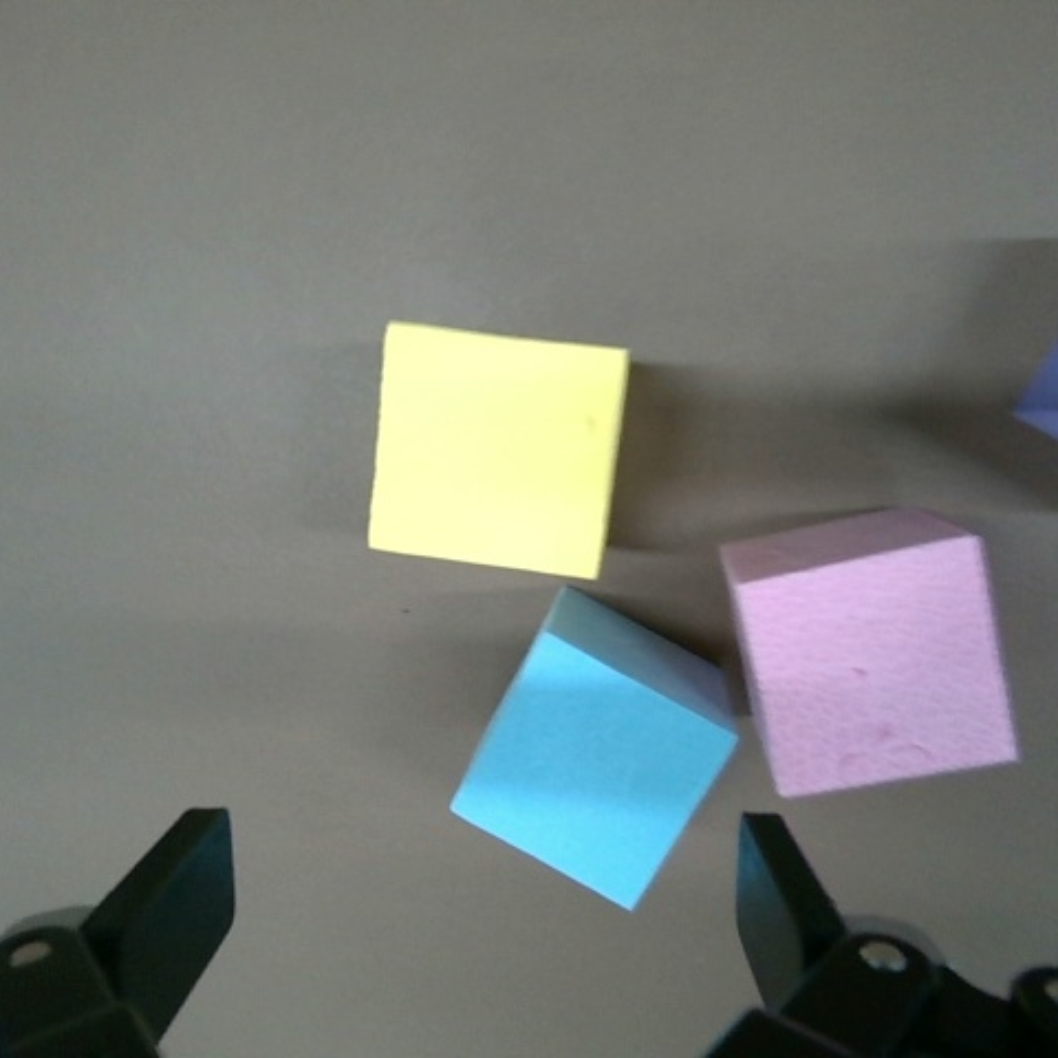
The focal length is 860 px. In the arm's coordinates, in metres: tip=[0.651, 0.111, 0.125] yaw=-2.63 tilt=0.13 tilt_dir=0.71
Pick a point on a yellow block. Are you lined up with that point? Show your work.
Yellow block: pixel (499, 428)
Where the gripper would land: (531, 740)
Offset right in the picture ≈ -0.007 m
Offset up in the picture ≈ 0.084 m
Picture right, in the arm's axes = (cos(yaw), sin(yaw)) = (cos(-2.63), sin(-2.63)) = (-0.872, -0.490)
Picture up, in the arm's axes = (-sin(yaw), cos(yaw)) = (0.490, -0.872)
Move = offset right × picture right + offset up × picture up = -0.007 × (-0.872, -0.490) + 0.084 × (0.490, -0.872) = (0.047, -0.070) m
Goal = tip + move = (0.651, 0.111) + (0.047, -0.070) = (0.698, 0.041) m
Distance to move = √(0.047² + (-0.070)²) = 0.084 m
Lined up (within 0.02 m)? 0.084 ≥ 0.02, so no
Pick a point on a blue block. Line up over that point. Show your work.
Blue block: pixel (611, 732)
Where the gripper would land: (531, 740)
Offset right in the picture ≈ 0.022 m
Offset up in the picture ≈ 0.003 m
Picture right, in the arm's axes = (cos(yaw), sin(yaw)) = (cos(-2.63), sin(-2.63)) = (-0.872, -0.490)
Picture up, in the arm's axes = (-sin(yaw), cos(yaw)) = (0.490, -0.872)
Move = offset right × picture right + offset up × picture up = 0.022 × (-0.872, -0.490) + 0.003 × (0.490, -0.872) = (-0.018, -0.013) m
Goal = tip + move = (0.651, 0.111) + (-0.018, -0.013) = (0.633, 0.098) m
Distance to move = √((-0.018)² + (-0.013)²) = 0.022 m
Lined up to begin with (within 0.02 m)? 0.022 ≥ 0.02, so no
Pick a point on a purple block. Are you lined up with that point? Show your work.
Purple block: pixel (867, 627)
Where the gripper would land: (531, 740)
Offset right in the picture ≈ 0.086 m
Offset up in the picture ≈ 0.033 m
Picture right, in the arm's axes = (cos(yaw), sin(yaw)) = (cos(-2.63), sin(-2.63)) = (-0.872, -0.490)
Picture up, in the arm's axes = (-sin(yaw), cos(yaw)) = (0.490, -0.872)
Move = offset right × picture right + offset up × picture up = 0.086 × (-0.872, -0.490) + 0.033 × (0.490, -0.872) = (-0.059, -0.071) m
Goal = tip + move = (0.651, 0.111) + (-0.059, -0.071) = (0.592, 0.040) m
Distance to move = √((-0.059)² + (-0.071)²) = 0.092 m
Lined up (within 0.02 m)? 0.092 ≥ 0.02, so no
